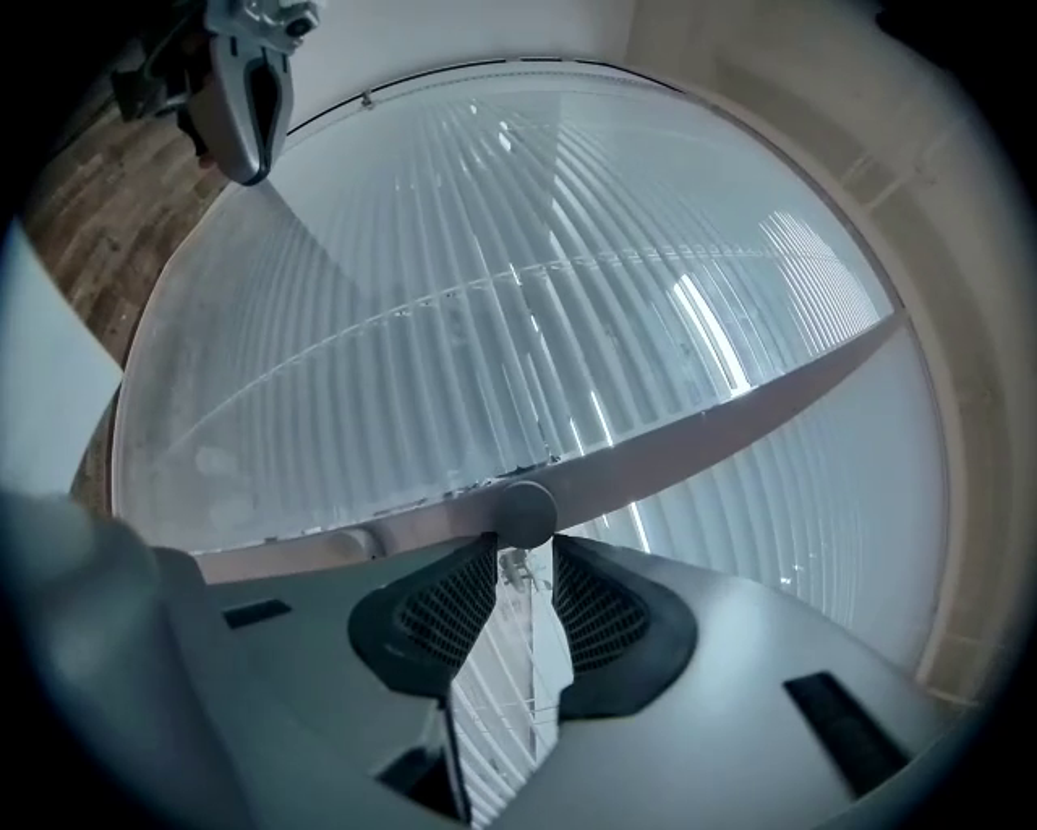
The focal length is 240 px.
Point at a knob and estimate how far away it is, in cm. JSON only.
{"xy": [522, 513], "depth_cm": 10.9}
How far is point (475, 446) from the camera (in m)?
0.149
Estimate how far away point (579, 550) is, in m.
0.094
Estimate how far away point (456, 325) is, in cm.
17.0
